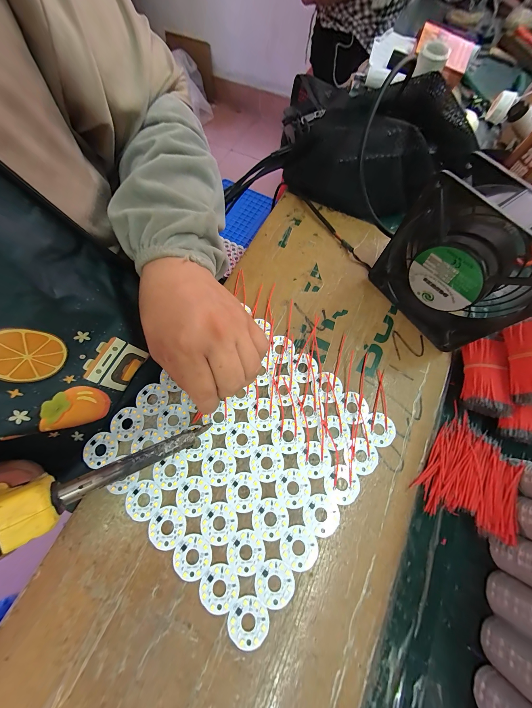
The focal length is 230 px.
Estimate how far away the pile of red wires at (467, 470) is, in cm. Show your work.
Opposite edges: (411, 484), (518, 526)
Actual span ~ 10.0 cm
Span in the image = sqrt((518 - 411)**2 + (526 - 484)**2) = 115 px
Distance from the camera = focal length * actual span / span in the image = 230 * 10.0 / 115 = 20.0 cm
